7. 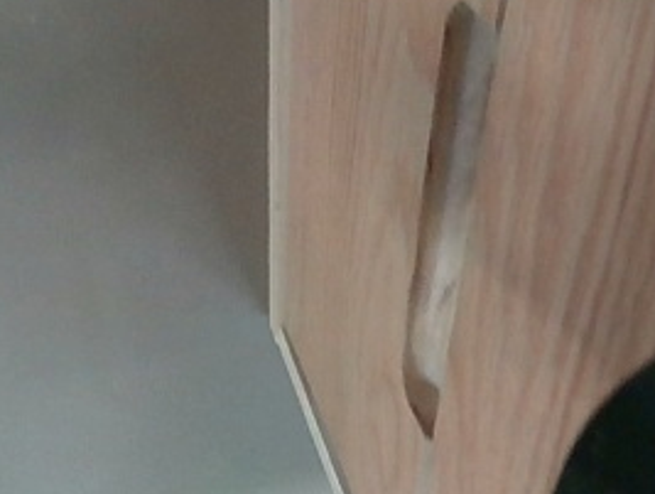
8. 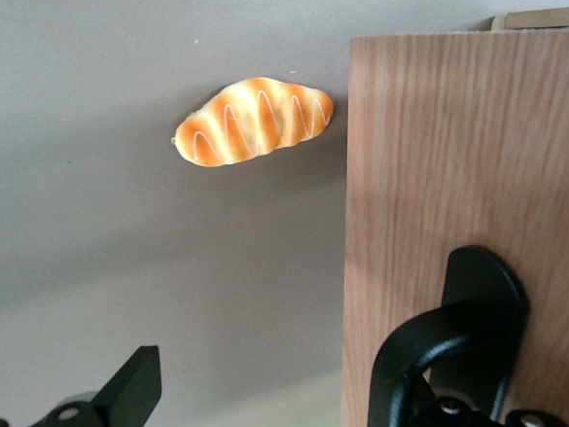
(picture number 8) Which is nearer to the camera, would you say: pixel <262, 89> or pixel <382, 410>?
pixel <382, 410>
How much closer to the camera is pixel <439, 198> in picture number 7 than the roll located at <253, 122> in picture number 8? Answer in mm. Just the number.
63
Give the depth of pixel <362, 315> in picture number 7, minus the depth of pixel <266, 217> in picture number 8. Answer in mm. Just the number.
-67
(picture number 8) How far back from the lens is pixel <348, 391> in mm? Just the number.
221
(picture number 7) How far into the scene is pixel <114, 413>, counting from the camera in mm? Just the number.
453
